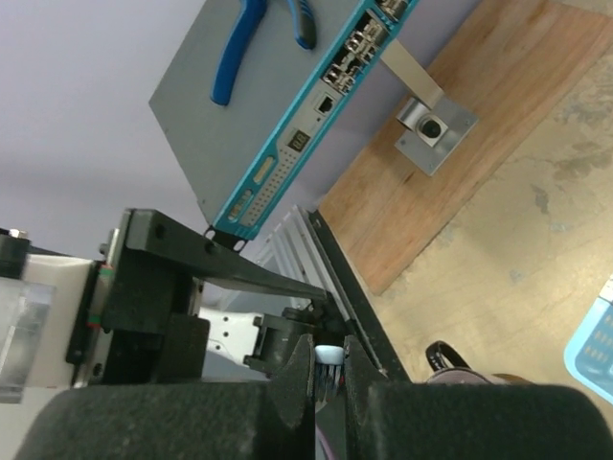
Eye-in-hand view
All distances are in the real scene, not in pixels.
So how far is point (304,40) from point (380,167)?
36.2 centimeters.
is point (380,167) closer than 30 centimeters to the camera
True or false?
False.
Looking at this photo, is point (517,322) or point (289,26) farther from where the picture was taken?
Point (517,322).
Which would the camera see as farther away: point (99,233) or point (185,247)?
Point (99,233).
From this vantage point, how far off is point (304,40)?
31.5 centimeters.
